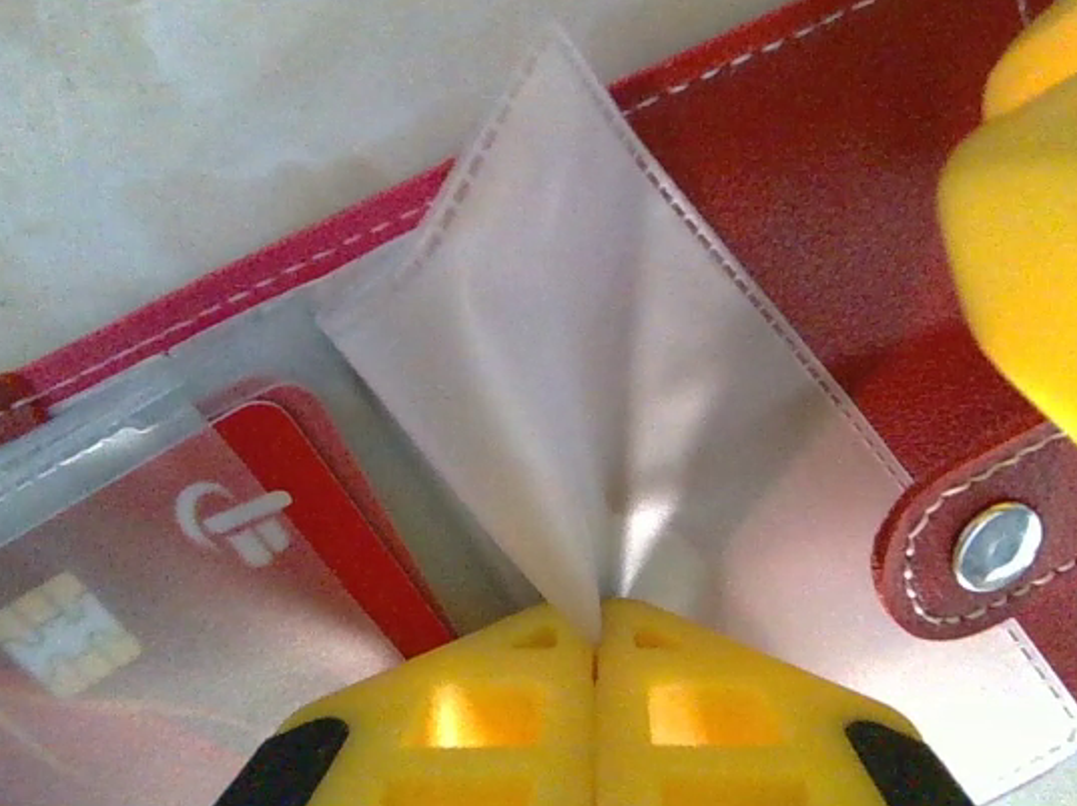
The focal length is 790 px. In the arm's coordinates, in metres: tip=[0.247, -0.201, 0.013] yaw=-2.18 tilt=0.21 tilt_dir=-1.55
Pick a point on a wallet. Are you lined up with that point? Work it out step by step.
Wallet: pixel (805, 127)
Going straight down, the gripper lands at: (595, 637)
Gap right in the picture ≈ 0.020 m
Gap up in the picture ≈ 0.059 m
Picture right, in the arm's axes = (cos(yaw), sin(yaw)) = (cos(-2.18), sin(-2.18)) = (-0.572, -0.820)
Picture up, in the arm's axes = (-sin(yaw), cos(yaw)) = (0.820, -0.572)
Move = gap right * picture right + gap up * picture up = 0.020 * (-0.572, -0.820) + 0.059 * (0.820, -0.572) = (0.037, -0.050) m
Goal = tip + move = (0.247, -0.201) + (0.037, -0.050) = (0.284, -0.251) m
Length of the move = sqrt(0.037^2 + (-0.050)^2) = 0.062 m
Lined up (within 0.02 m)? 0.062 >= 0.02, so no
